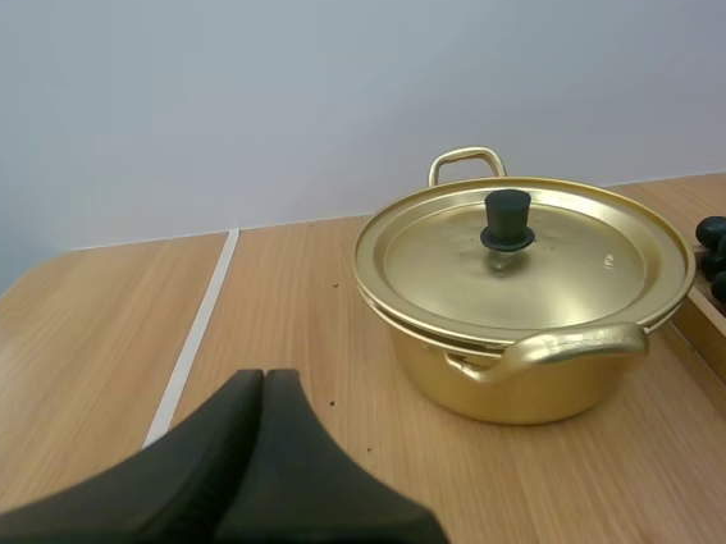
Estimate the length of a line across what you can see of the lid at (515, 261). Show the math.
Actual size ≈ 16.9 cm
Opposite edges: (377, 215), (668, 312)
Size in the image = √((668 - 377)² + (312 - 215)²) = 307 px
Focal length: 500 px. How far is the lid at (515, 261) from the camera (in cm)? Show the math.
Depth = focal length · actual size / size in the image = 500 · 16.9 / 307 = 27.5 cm
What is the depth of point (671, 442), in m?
0.24
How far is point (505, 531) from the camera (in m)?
0.21
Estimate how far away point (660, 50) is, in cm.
39.9
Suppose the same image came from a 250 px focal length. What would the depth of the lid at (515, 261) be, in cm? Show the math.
Depth = focal length · actual size / size in the image = 250 · 16.9 / 307 = 13.8 cm
